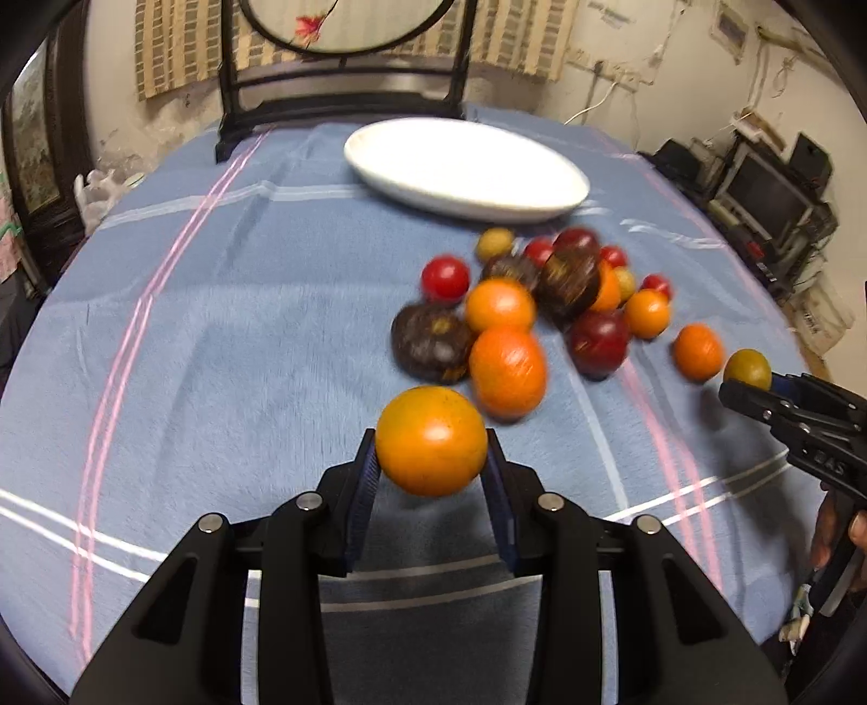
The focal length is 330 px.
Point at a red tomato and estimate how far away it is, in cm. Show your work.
Location: (444, 275)
Edges: (422, 275), (469, 281)
Apparent span = √((469 - 422)² + (281 - 275)²) = 47 px
True span ≈ 2.8 cm
Depth = focal length · true span / apparent span = 330 · 2.8 / 47 = 19.7 cm
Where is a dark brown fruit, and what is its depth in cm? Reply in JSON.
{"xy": [567, 289], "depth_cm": 17.4}
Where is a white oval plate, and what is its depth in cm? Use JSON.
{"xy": [453, 167], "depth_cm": 32.4}
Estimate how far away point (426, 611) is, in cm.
10.5
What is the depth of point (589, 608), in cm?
4.2
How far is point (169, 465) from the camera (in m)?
0.122
